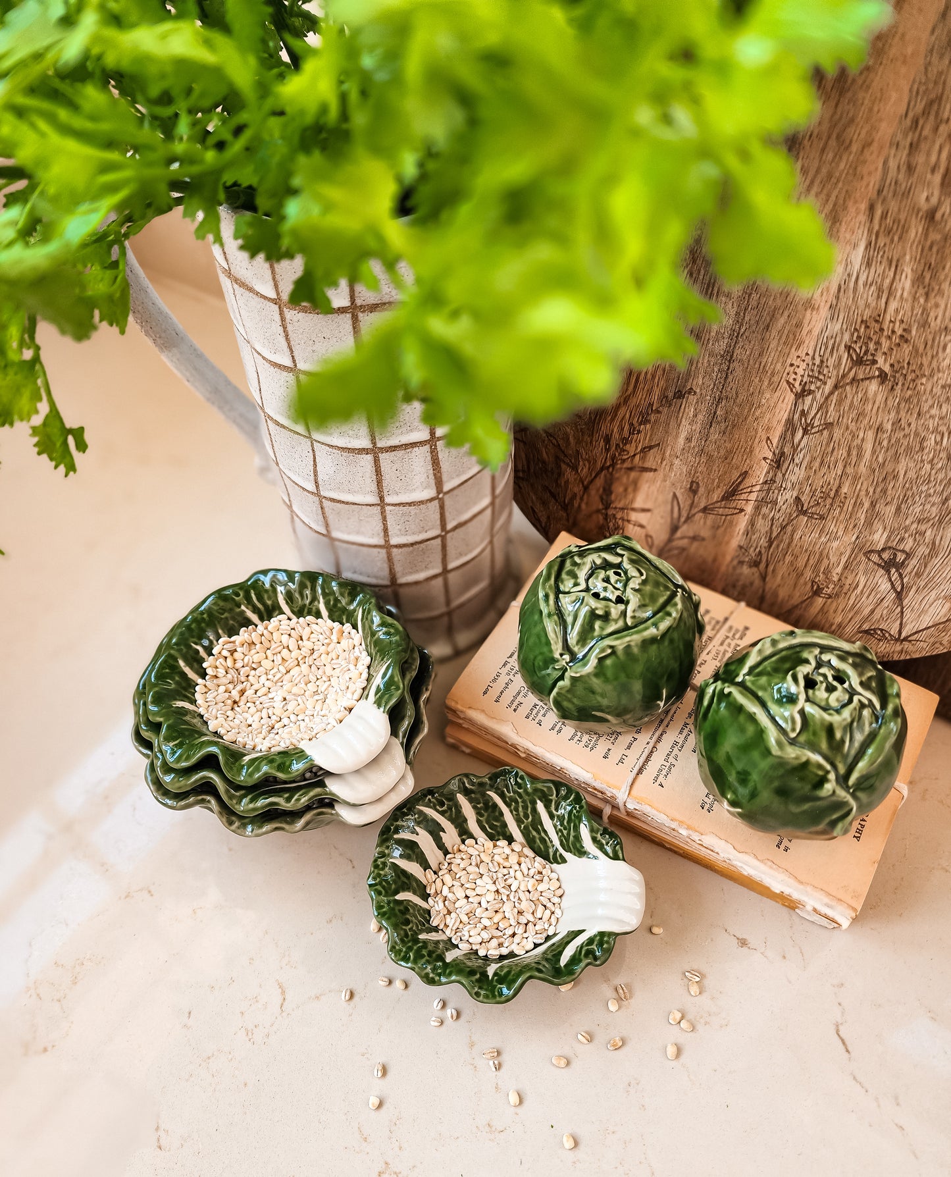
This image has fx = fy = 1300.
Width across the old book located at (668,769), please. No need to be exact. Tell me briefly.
roughly 0.09 metres
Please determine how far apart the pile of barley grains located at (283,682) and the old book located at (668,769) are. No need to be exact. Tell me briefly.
roughly 0.15 metres
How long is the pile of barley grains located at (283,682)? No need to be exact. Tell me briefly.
0.07 metres, roughly.
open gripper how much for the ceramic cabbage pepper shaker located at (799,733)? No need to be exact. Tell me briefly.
0.07 metres
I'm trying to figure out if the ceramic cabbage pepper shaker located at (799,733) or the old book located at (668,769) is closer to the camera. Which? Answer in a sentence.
The ceramic cabbage pepper shaker is in front.
